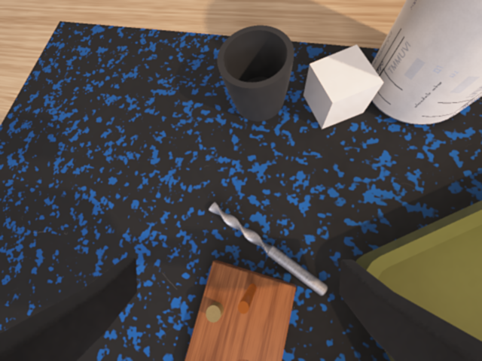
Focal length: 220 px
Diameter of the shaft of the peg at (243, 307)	0.5 cm
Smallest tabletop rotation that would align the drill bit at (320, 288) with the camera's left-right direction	37 degrees
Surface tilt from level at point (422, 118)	90 degrees
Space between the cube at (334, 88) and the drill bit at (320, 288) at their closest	8.9 cm
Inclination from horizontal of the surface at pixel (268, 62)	84 degrees
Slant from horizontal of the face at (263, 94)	86 degrees
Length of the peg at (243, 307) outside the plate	4.2 cm
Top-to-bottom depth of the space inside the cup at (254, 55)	3.8 cm
